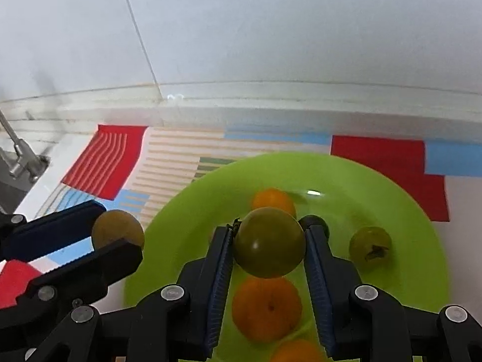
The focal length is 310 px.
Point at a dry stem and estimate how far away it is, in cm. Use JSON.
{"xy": [377, 251], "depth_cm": 17.6}
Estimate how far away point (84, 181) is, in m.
0.30
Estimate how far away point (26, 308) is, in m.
0.07
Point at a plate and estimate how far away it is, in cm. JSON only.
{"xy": [412, 208], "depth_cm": 20.0}
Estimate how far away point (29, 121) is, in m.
0.41
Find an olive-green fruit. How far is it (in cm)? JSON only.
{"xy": [270, 242], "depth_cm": 10.4}
